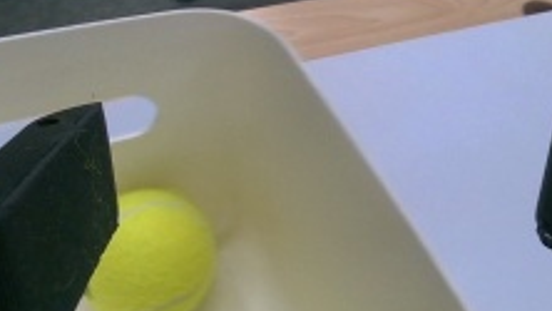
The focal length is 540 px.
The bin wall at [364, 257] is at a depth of 18.8 centimeters.
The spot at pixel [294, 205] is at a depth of 23.4 centimeters.
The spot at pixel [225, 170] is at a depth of 27.4 centimeters.
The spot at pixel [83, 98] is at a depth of 22.3 centimeters.
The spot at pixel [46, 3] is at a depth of 150.4 centimeters.
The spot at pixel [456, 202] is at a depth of 34.6 centimeters.
